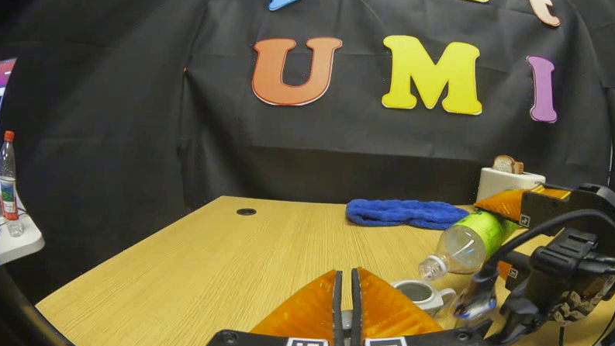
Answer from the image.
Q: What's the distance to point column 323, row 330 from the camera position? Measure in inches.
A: Approximately 3.2 inches.
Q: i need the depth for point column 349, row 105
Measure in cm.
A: Looks like 73.8 centimetres.
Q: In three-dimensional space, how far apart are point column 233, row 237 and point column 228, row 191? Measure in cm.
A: It's about 38.0 centimetres.
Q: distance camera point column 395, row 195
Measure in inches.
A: It's about 28.8 inches away.
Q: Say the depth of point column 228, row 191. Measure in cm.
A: The depth is 83.3 centimetres.
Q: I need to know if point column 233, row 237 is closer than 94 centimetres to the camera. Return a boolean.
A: true
